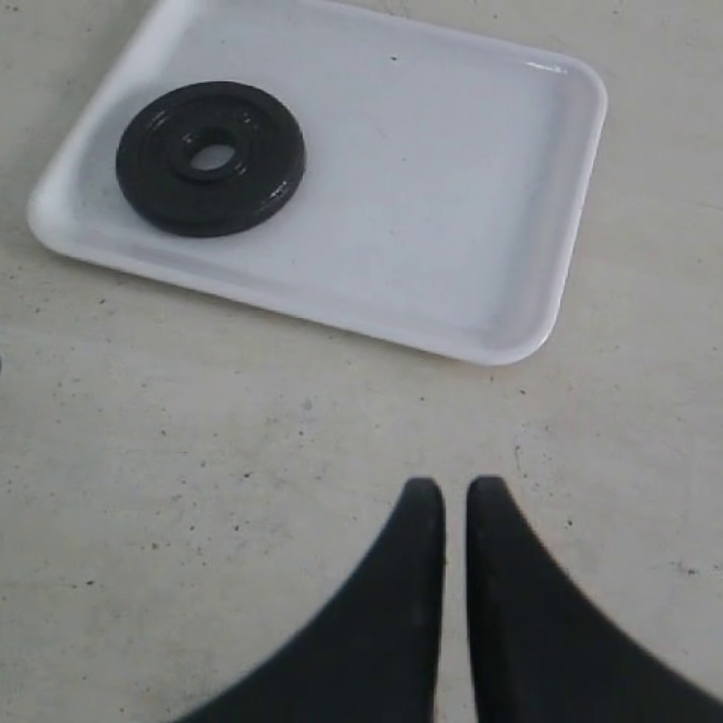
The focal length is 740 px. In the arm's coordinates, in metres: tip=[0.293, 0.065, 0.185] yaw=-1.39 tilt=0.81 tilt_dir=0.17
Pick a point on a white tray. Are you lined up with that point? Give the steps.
White tray: pixel (425, 234)
Where the gripper would land if it went straight down: (444, 628)
Error right in the image ≈ -0.014 m
Error up in the image ≈ 0.181 m
Image right, in the arm's axes = (cos(yaw), sin(yaw)) = (cos(-1.39), sin(-1.39)) = (0.180, -0.984)
Image up, in the arm's axes = (-sin(yaw), cos(yaw)) = (0.984, 0.180)
Move = error right * image right + error up * image up = -0.014 * (0.180, -0.984) + 0.181 * (0.984, 0.180) = (0.176, 0.046) m
Goal = tip + move = (0.293, 0.065) + (0.176, 0.046) = (0.469, 0.111) m
Length of the move = sqrt(0.176^2 + 0.046^2) = 0.182 m
Lined up (within 0.02 m)? 0.182 >= 0.02, so no
